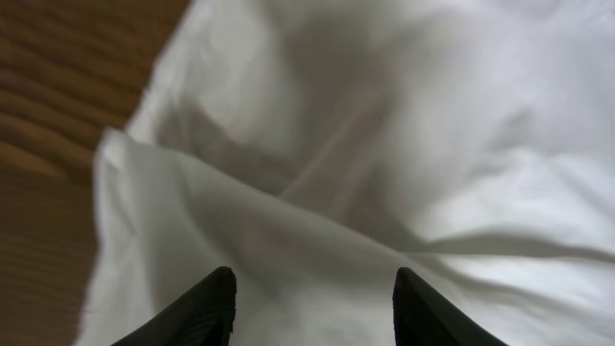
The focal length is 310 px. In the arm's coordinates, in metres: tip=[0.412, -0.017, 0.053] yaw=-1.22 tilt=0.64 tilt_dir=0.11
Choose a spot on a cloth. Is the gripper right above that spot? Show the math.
Cloth: pixel (363, 137)
Spot straight below the gripper: (286, 261)
Error right in the picture ≈ 0.040 m
Error up in the picture ≈ 0.064 m
Picture right, in the arm's axes = (cos(yaw), sin(yaw)) = (cos(-1.22), sin(-1.22)) = (0.344, -0.939)
Picture up, in the arm's axes = (-sin(yaw), cos(yaw)) = (0.939, 0.344)
Move = error right × picture right + error up × picture up = 0.040 × (0.344, -0.939) + 0.064 × (0.939, 0.344) = (0.074, -0.016) m
Target = tip + move = (0.412, -0.017) + (0.074, -0.016) = (0.486, -0.033) m
Length of the move = √(0.074² + (-0.016)²) = 0.076 m
Lined up (within 0.02 m)? 0.076 ≥ 0.02, so no
